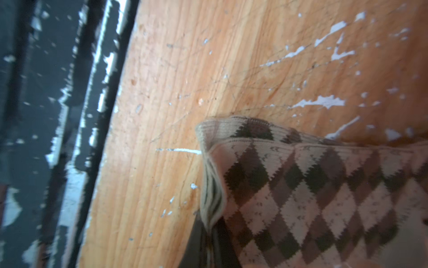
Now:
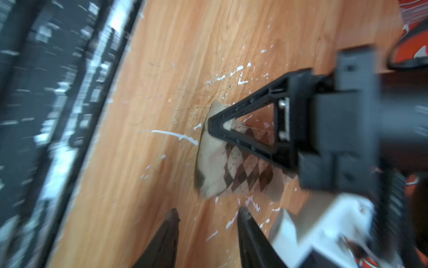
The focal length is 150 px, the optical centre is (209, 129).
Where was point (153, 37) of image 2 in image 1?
[171, 0]
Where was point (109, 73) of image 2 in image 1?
[114, 70]
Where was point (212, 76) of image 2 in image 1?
[276, 51]
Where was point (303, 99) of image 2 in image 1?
out of view
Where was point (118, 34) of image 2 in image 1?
[122, 9]
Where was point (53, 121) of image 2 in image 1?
[59, 138]
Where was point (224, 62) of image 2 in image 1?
[303, 21]
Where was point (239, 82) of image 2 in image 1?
[335, 56]
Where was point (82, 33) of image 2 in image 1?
[78, 16]
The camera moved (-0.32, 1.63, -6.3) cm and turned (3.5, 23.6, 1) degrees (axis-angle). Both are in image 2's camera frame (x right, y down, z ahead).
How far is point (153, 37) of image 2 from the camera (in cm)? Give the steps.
Match in image 1: (171, 0)
Lens distortion: small, but non-square pixels can throw off triangulation
Depth by eye ≈ 13.2 cm
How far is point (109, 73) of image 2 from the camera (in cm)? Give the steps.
Match in image 1: (114, 70)
Lens distortion: small
Corrected for the turn = (114, 70) rotated by (-3.5, -23.6, -1) degrees = (-9, 57)
Shift in x = -9 - 109 = -118 px
Pixels from centre = -9 - 209 = -218 px
Depth = (focal length · move right - pixels from centre · move ahead) / shift = (150 · (-0.32) - (-218) · (-6.3)) / (-118) = (-48 - 1373.4) / (-118) = -1421.4 / (-118) = 12.0 cm
